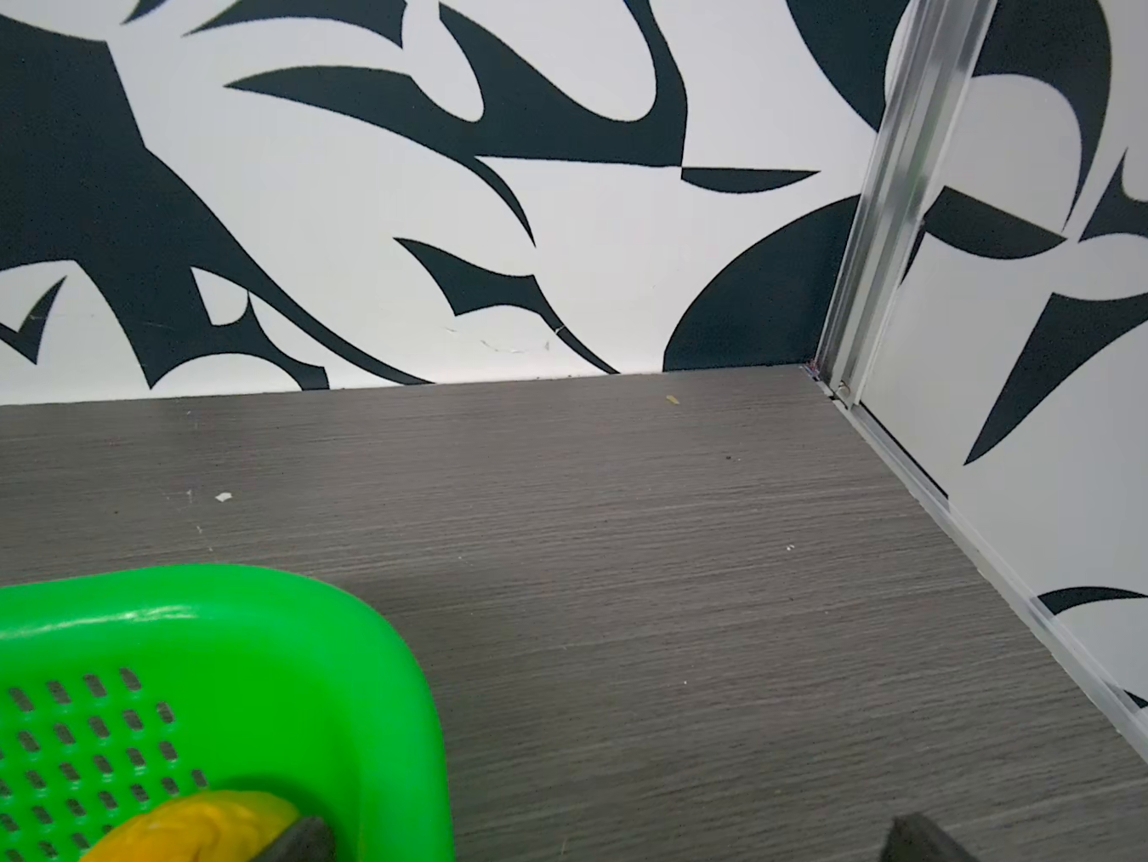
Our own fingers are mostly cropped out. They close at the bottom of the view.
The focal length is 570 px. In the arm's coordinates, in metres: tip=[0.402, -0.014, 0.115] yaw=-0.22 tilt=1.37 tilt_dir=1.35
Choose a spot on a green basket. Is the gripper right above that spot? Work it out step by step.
Green basket: at (35, 710)
Going straight down, the gripper lands: below the image
Gap right in the image ≈ -0.145 m
Gap up in the image ≈ 0.036 m
Image right, in the arm's axes = (cos(yaw), sin(yaw)) = (cos(-0.22), sin(-0.22)) = (0.976, -0.218)
Image up, in the arm's axes = (-sin(yaw), cos(yaw)) = (0.218, 0.976)
Move = gap right × image right + gap up × image up = -0.145 × (0.976, -0.218) + 0.036 × (0.218, 0.976) = (-0.134, 0.067) m
New position = tip + move = (0.402, -0.014) + (-0.134, 0.067) = (0.268, 0.053) m
Length of the move = √((-0.134)² + 0.067²) = 0.150 m
Lined up (within 0.02 m)? 0.150 ≥ 0.02, so no
